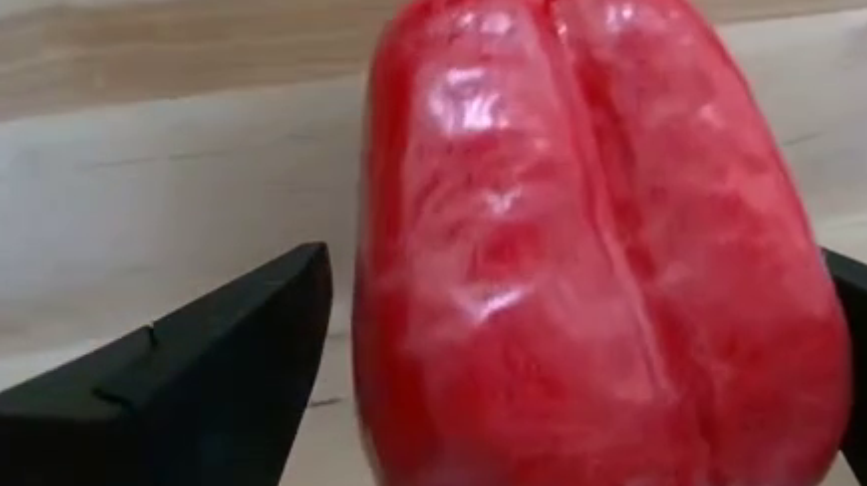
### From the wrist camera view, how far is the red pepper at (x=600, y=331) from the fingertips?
0.037 m.

